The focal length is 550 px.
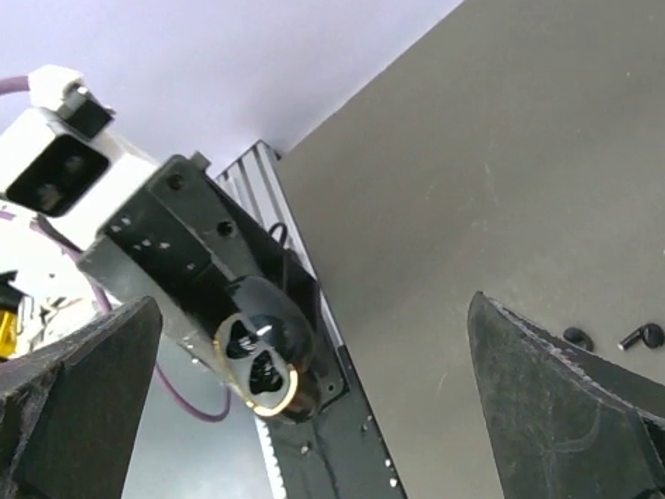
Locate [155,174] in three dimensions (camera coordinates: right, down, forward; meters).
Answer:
(-0.086, -0.037, 0.265)

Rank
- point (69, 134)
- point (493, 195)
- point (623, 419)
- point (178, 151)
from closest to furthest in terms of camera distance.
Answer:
point (623, 419)
point (69, 134)
point (493, 195)
point (178, 151)

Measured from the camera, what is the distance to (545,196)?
1.664 feet

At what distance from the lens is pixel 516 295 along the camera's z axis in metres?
0.488

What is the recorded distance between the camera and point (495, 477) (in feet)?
1.443

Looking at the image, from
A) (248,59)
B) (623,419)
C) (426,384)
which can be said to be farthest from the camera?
(248,59)

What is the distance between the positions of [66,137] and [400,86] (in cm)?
50.5

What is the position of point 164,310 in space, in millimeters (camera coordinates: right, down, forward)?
(-77, 28, 254)

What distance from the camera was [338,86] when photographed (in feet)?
2.535

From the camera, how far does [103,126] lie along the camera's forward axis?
10.36 inches

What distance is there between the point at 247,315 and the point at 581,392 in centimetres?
14.3

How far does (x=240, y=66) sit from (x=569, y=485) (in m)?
0.688

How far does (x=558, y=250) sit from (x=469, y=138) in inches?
6.48

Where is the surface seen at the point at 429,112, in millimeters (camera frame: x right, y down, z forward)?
(111, -159, 634)

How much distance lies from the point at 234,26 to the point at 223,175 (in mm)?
232

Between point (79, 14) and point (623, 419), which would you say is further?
point (79, 14)

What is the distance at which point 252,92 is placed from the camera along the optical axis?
73.7 centimetres

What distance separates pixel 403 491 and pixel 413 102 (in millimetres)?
423

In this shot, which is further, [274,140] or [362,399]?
[274,140]

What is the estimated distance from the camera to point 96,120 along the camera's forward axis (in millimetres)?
260

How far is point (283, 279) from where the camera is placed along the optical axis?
0.274 meters

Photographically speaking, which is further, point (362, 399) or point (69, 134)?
point (362, 399)

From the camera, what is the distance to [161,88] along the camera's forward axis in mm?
691
